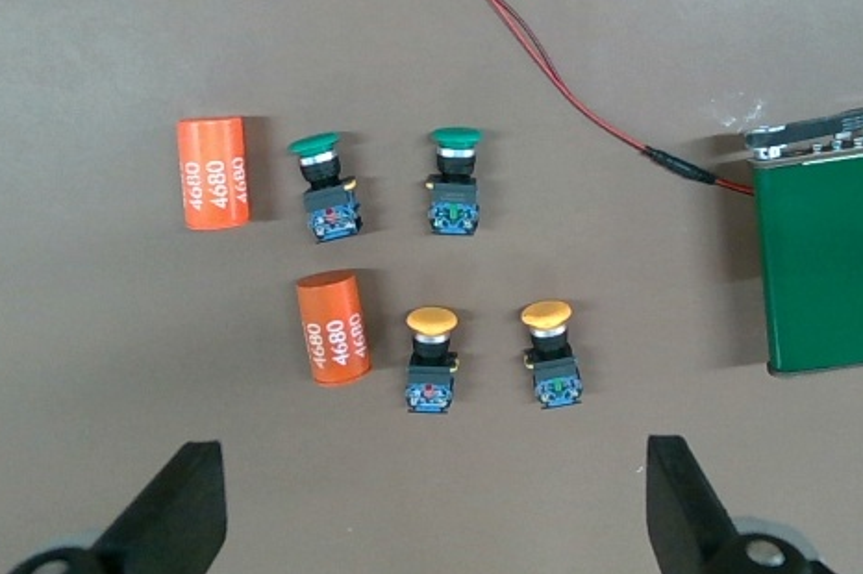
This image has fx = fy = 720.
- If the robot clears objects from left to right in the image, which does it pick first, the orange cylinder seen at (x=213, y=184) or the yellow button seen at (x=432, y=319)?
- the orange cylinder
- Should a hand pushing the orange cylinder seen at (x=213, y=184) toward the gripper rest on its left side, camera's view?
- yes
